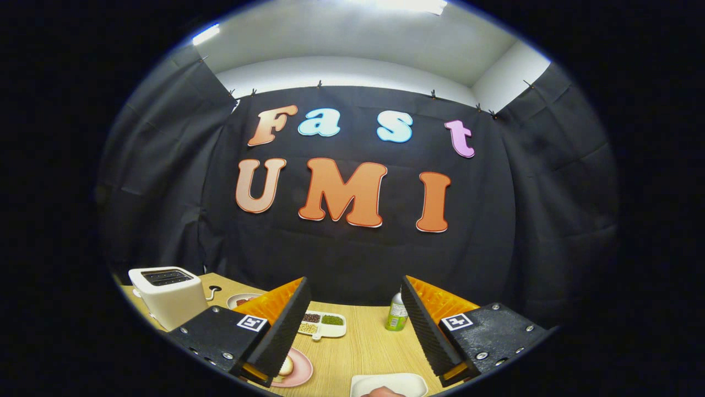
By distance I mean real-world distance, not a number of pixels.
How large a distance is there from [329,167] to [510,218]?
105.2cm

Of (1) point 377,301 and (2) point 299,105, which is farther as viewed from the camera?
(2) point 299,105

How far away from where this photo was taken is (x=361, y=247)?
74.4 centimetres

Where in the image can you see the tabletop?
(363,347)

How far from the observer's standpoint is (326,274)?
719 millimetres

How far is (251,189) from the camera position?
0.85 meters

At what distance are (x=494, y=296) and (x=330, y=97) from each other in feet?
5.73

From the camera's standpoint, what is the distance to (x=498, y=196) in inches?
31.31

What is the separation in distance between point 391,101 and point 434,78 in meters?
1.53

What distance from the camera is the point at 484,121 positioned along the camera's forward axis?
0.97 m

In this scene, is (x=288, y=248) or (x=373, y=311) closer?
(x=373, y=311)

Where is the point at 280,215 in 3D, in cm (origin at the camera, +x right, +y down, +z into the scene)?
(-36.3, 5.2, 79.4)

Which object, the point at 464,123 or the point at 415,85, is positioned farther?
the point at 415,85

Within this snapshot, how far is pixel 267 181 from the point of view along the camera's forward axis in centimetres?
84.4

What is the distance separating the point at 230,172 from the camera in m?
0.90

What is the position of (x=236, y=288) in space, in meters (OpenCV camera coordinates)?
(-0.501, 0.392, 0.543)

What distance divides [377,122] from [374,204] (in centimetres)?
56.8

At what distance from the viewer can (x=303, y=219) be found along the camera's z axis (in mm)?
782
